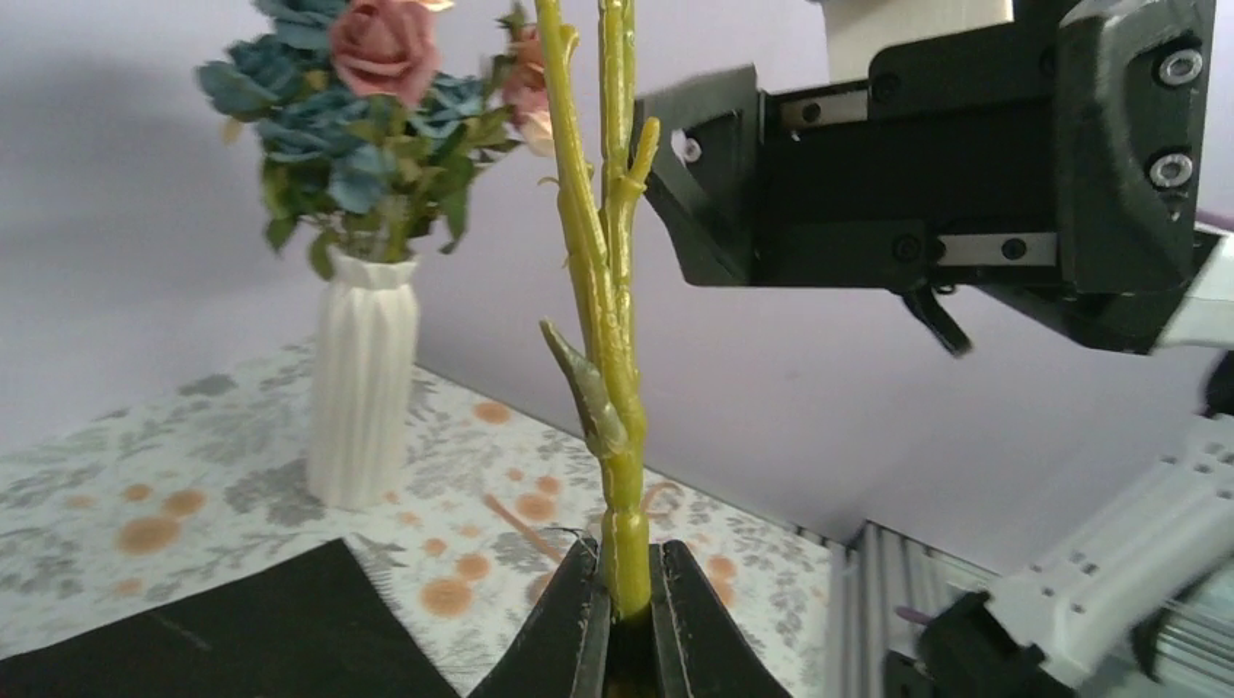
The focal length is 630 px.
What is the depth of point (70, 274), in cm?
53.0
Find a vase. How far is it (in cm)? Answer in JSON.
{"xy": [370, 309], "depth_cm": 49.8}
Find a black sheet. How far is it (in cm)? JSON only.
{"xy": [293, 633], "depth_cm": 44.9}
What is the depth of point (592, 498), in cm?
68.5
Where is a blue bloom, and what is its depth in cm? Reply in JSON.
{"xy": [255, 80], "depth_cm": 38.6}
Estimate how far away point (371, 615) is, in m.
0.48
